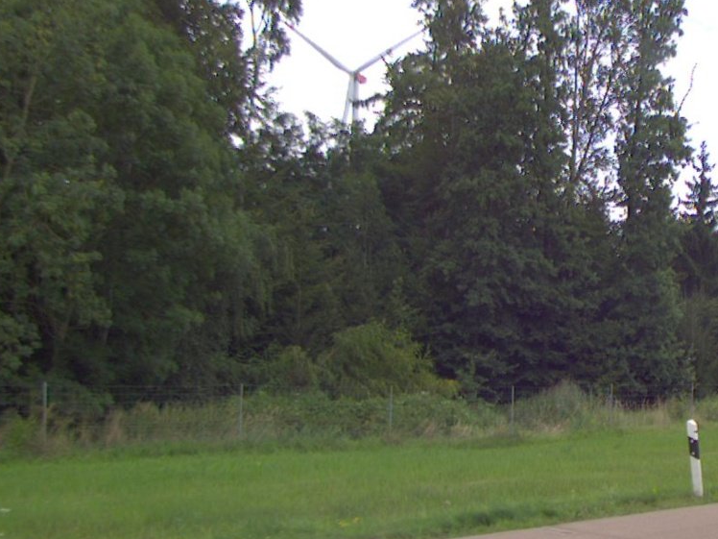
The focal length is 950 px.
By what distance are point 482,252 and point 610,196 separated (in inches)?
422

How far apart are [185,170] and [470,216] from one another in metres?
20.5

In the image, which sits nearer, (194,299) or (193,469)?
(193,469)

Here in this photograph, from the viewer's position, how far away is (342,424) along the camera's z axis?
1240 inches

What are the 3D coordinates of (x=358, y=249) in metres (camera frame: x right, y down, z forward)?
(0.11, -1.00, 51.11)

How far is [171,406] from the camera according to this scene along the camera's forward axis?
1407 inches

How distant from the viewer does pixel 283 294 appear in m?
45.7

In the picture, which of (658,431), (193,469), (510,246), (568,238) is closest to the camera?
(193,469)

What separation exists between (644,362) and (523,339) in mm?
6675

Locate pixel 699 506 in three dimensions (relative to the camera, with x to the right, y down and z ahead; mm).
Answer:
(3935, 2620, 10430)

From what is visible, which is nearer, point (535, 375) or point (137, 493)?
point (137, 493)

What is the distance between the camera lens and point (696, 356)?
161 feet

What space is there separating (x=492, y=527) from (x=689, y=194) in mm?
57974

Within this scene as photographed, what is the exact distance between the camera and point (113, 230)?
32206 mm

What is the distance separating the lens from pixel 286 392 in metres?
39.5

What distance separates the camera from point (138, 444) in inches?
993

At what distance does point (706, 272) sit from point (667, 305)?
42.8ft

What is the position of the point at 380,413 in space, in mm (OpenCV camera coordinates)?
(794, 4917, 34064)

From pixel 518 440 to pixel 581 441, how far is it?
2.18 metres

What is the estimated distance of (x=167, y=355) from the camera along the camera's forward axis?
113 feet

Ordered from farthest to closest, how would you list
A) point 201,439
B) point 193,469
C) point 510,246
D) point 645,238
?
point 645,238 > point 510,246 > point 201,439 > point 193,469

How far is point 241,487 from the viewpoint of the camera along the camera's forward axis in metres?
17.5
